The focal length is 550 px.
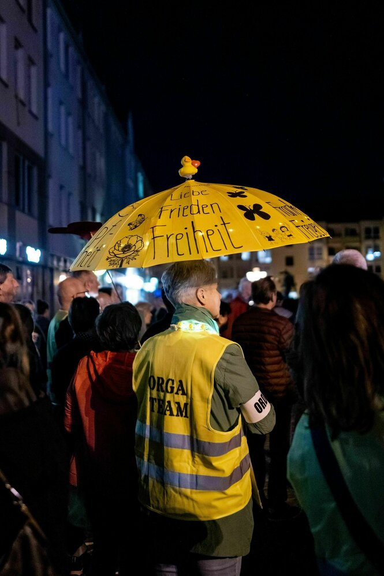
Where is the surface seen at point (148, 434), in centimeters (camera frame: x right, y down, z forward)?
(-23, 77, 292)

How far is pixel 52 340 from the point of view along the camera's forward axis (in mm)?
5777

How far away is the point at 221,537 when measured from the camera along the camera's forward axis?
8.73 feet

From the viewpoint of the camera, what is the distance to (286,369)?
5.29m

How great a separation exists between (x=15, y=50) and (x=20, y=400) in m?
17.0

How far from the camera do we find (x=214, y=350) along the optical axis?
272cm

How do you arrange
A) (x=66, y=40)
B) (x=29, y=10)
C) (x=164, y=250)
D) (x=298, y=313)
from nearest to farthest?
(x=298, y=313), (x=164, y=250), (x=29, y=10), (x=66, y=40)

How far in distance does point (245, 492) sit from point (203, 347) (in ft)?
2.53

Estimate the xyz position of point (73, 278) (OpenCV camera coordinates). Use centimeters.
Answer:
(-136, -11, 634)

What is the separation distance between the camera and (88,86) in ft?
93.4

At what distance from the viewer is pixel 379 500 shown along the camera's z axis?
68.2 inches

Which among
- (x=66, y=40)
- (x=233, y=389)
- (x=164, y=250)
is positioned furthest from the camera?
(x=66, y=40)

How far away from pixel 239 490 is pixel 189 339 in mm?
793

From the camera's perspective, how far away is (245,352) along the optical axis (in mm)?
5418

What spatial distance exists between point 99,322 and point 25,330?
1.28 metres

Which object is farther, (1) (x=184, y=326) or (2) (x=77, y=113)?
(2) (x=77, y=113)

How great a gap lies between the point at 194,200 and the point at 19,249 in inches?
522

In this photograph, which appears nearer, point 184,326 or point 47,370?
point 184,326

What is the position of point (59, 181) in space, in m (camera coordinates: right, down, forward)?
(-5.26, -4.24, 22.06)

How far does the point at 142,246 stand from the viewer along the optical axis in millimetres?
3424

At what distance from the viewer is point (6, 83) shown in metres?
15.0

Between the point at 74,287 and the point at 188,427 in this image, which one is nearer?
the point at 188,427

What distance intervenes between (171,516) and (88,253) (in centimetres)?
183
